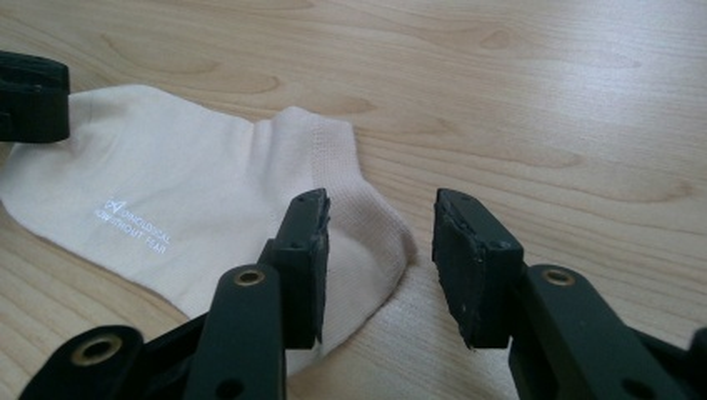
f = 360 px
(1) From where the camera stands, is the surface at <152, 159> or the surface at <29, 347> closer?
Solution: the surface at <29, 347>
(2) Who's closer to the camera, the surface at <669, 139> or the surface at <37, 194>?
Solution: the surface at <669, 139>
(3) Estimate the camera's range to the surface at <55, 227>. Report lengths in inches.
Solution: 5.9 inches
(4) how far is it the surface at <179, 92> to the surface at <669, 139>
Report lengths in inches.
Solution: 8.3 inches
